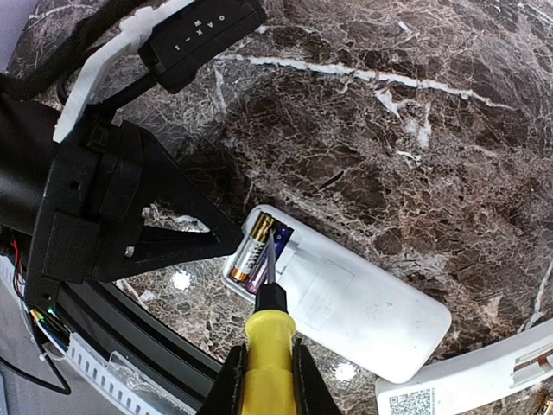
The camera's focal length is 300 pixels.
Comparing how far point (417, 323) and point (34, 338) are from the camera, the nearer is point (417, 323).
Comparing how far point (52, 297) and point (397, 176) are from the camera, the nearer is point (52, 297).
Comparing how far point (230, 270) and point (277, 308) are from the camera, the nearer is point (277, 308).
Seen from the camera, point (409, 206) lies at a depth of sixteen centimetres.
